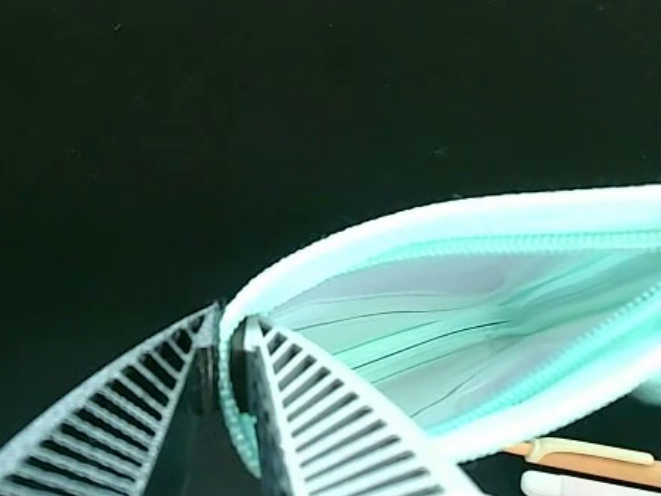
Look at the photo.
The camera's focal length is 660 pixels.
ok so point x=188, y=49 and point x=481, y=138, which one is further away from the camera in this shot point x=188, y=49
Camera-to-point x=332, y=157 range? 42.2 centimeters
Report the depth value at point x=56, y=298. 40.1 centimeters
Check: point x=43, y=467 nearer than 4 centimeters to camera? no
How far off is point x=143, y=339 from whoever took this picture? 38.1 centimeters
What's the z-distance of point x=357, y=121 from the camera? 43.3 centimeters
